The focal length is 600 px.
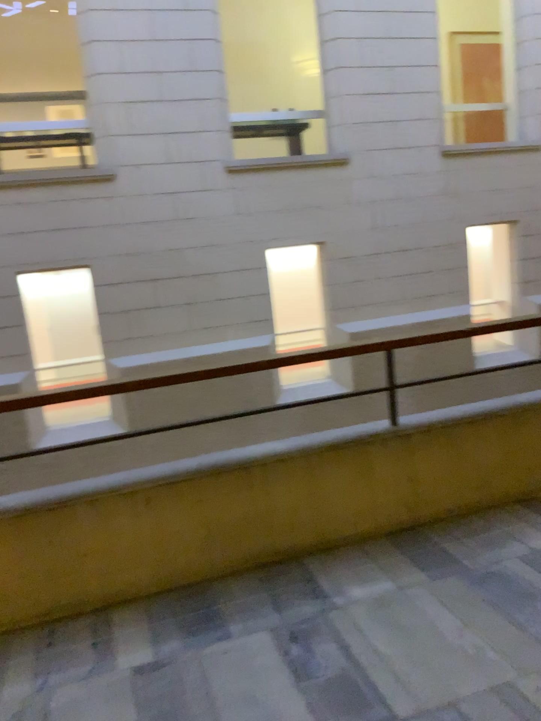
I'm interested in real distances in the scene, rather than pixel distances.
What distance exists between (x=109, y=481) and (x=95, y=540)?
0.25m

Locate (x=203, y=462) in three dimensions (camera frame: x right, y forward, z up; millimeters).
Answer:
(-291, 2637, -480)

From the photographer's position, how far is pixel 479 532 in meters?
2.75

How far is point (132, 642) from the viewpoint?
7.40 ft

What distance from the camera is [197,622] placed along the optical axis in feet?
7.63

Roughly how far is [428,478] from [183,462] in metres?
1.23

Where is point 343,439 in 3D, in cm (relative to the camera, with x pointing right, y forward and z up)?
(35, 285, -41)

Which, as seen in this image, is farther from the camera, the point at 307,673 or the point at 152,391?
the point at 152,391

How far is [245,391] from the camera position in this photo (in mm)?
2771

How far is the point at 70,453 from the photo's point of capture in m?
2.66

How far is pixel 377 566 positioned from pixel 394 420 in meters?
0.74

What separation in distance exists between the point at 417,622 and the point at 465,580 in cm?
34

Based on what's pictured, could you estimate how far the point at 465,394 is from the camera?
10.3 ft

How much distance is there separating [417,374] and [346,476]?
64 centimetres

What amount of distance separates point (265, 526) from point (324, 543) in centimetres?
30

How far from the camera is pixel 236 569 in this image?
2689mm

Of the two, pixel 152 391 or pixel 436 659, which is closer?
pixel 436 659

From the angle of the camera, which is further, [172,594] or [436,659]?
[172,594]

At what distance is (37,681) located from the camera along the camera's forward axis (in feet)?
6.86

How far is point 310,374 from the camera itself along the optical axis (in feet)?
9.43

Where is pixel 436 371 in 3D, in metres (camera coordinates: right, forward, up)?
(0.86, 3.09, -0.10)
